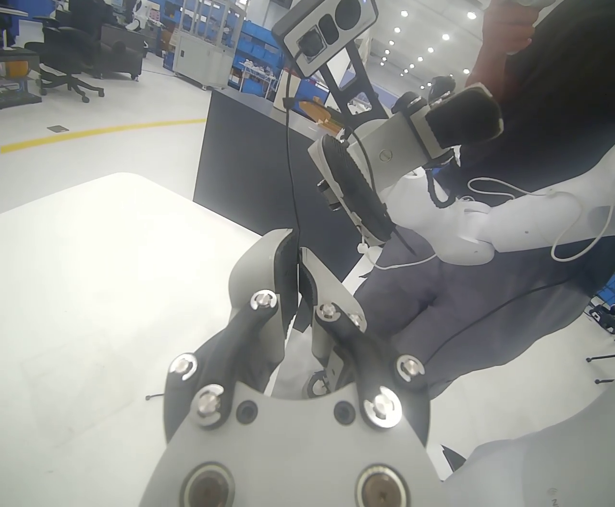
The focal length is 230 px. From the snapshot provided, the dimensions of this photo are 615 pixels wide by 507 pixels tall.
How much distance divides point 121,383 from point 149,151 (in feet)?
7.803

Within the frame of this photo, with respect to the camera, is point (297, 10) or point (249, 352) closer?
point (249, 352)

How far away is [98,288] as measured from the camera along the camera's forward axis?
369mm

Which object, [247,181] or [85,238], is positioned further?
[247,181]

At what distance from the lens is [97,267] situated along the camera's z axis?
1.295 ft

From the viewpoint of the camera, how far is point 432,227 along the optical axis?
1.213 feet

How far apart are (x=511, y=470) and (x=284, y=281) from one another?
40.1cm

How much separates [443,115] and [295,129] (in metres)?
0.685

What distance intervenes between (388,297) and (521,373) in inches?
96.11

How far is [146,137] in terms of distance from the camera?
7.263 feet

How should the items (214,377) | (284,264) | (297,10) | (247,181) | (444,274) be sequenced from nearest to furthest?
1. (214,377)
2. (284,264)
3. (297,10)
4. (444,274)
5. (247,181)

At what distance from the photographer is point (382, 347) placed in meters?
0.076

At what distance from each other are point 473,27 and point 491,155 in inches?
285.50

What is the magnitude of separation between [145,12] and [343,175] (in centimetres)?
638.2

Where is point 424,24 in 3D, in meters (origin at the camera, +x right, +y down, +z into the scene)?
(2.924, -5.343, 4.901)

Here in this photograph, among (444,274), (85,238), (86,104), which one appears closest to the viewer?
(85,238)

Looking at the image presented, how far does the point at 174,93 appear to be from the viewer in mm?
3638

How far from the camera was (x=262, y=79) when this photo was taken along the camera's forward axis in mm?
4871

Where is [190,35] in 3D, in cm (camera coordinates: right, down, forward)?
(-203.7, -407.8, 401.9)

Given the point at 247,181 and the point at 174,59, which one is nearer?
the point at 247,181

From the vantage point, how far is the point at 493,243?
0.378m

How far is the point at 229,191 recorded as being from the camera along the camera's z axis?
0.882 metres

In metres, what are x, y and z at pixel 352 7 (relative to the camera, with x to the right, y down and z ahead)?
(0.035, -0.162, 0.141)
